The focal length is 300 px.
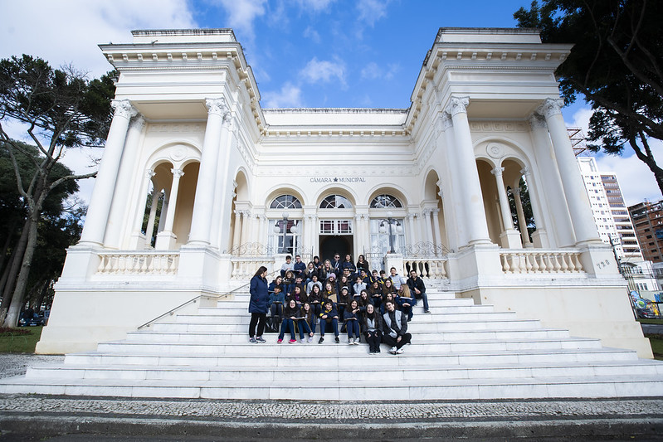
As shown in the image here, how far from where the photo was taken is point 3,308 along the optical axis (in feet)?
46.4

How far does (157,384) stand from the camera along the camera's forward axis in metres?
4.56

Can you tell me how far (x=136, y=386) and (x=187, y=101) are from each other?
9.83 m

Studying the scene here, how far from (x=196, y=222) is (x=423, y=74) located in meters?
10.5

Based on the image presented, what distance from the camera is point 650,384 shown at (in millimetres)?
4520

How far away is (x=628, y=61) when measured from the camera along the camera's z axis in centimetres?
970

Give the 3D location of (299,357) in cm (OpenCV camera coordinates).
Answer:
(-55, 241, 533)

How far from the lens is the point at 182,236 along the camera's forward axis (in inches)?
558

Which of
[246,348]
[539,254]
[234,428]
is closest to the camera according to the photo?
[234,428]

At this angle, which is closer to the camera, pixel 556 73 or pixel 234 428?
pixel 234 428

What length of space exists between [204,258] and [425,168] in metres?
10.3

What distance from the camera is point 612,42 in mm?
9875

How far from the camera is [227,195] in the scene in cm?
1141

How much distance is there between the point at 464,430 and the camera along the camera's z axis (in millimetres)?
3363

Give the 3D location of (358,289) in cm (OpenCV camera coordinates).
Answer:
(67, 171, 760)

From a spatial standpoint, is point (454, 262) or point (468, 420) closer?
point (468, 420)

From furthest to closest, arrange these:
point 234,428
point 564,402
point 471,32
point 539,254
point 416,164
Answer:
point 416,164, point 471,32, point 539,254, point 564,402, point 234,428

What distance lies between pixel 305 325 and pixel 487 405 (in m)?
3.55

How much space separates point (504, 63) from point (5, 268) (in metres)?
33.2

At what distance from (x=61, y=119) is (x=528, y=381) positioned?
20.5 m

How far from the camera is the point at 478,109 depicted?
1200 centimetres

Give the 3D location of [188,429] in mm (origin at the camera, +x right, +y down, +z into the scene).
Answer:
(-1605, 2342, 3408)

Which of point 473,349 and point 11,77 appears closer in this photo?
point 473,349
